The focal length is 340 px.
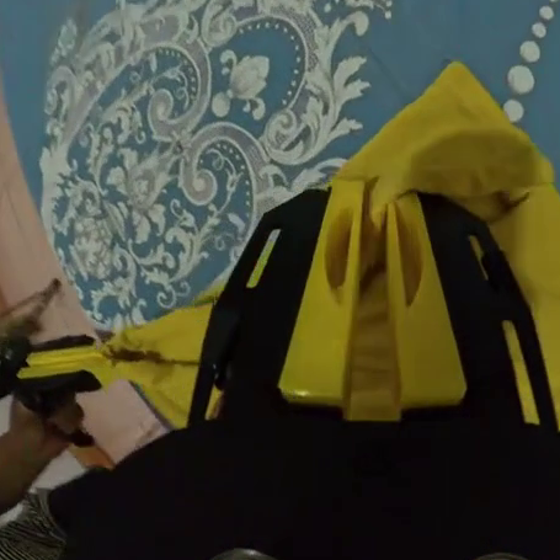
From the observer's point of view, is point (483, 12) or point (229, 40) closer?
point (483, 12)

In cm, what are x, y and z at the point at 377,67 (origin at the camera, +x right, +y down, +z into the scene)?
(9.2, -21.6, 29.7)

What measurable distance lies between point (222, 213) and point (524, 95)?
0.37 m

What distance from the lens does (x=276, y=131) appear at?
1.196 feet

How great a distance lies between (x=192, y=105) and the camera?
1.320ft

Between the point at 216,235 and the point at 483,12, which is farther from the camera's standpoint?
the point at 216,235

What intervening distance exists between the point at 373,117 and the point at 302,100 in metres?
0.08

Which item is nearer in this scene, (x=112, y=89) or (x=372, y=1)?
(x=372, y=1)

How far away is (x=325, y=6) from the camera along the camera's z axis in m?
0.30

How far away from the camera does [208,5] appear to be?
35.6 centimetres

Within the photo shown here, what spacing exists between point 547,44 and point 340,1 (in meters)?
0.23

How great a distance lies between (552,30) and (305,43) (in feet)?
0.89

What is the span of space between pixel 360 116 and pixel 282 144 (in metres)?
0.09

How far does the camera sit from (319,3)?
0.982 feet

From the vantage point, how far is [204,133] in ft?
1.33

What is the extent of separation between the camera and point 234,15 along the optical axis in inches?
13.58

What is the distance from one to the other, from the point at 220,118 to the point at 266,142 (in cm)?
7.0

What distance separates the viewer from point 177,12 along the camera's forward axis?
37.8 cm

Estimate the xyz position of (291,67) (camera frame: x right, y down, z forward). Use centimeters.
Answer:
(0.2, -23.1, 33.5)

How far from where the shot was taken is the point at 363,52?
0.978ft

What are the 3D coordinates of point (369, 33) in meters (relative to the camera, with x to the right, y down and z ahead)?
(0.082, -0.254, 0.289)
